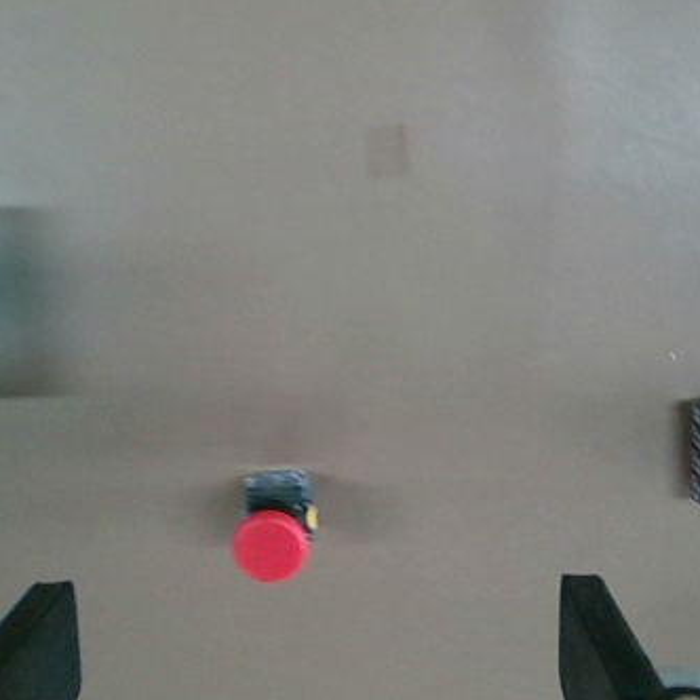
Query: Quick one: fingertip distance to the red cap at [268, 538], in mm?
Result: about 268 millimeters
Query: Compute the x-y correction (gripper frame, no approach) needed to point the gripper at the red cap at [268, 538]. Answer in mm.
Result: left 45 millimeters, then down 88 millimeters
